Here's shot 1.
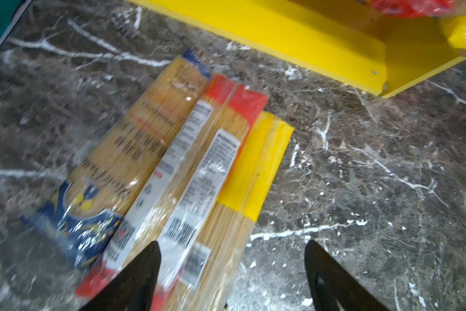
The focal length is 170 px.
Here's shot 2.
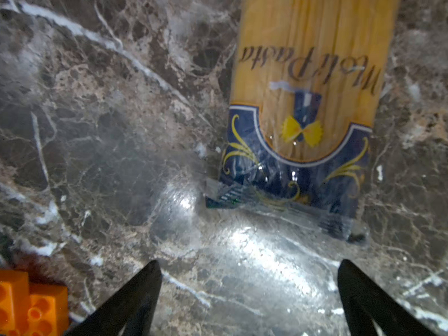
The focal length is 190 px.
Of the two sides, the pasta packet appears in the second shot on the right.
